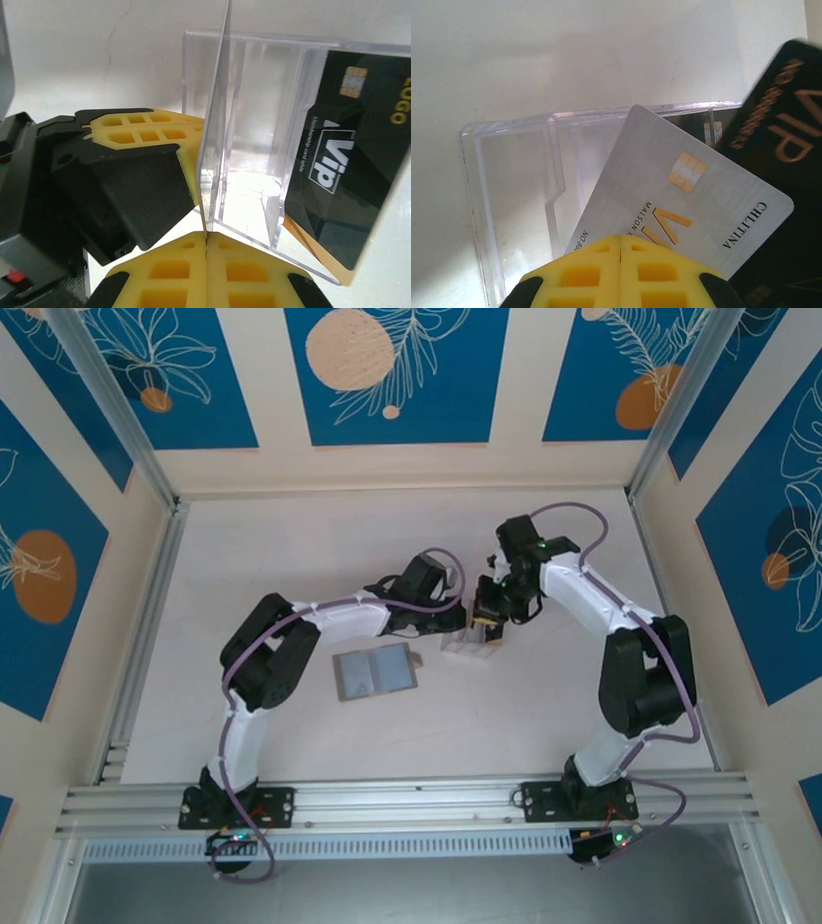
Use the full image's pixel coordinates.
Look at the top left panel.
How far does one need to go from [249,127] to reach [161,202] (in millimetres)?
89

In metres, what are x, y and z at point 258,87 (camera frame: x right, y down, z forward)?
(0.035, -0.043, 0.161)

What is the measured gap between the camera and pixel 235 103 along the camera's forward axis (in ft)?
0.561

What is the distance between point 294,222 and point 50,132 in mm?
128

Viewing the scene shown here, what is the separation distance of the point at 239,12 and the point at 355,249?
0.461 feet

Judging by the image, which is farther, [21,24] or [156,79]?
[21,24]

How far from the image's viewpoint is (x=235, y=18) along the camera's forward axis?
15.3cm

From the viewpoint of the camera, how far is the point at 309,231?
128 millimetres

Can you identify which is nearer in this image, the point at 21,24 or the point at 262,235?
the point at 262,235

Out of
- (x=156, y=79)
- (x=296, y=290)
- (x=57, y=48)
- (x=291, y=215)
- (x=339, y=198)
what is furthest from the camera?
(x=57, y=48)

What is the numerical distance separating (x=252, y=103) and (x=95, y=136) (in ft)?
0.335

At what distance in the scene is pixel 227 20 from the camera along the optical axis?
15.4 centimetres

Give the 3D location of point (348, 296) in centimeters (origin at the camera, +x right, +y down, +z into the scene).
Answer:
(10.8, 10.6, 18.7)

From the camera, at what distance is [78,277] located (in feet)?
0.299

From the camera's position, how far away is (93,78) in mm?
219

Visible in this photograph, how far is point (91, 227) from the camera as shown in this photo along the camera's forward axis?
0.109 metres

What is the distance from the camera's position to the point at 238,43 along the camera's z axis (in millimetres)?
157
